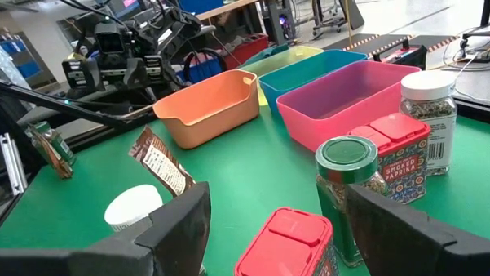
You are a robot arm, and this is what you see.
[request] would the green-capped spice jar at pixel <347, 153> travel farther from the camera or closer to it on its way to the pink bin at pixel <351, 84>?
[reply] Farther
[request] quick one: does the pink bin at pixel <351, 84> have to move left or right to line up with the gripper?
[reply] Left
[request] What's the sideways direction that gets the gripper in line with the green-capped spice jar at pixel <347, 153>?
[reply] Right
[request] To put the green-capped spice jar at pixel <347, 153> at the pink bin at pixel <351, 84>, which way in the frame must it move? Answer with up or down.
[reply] Up
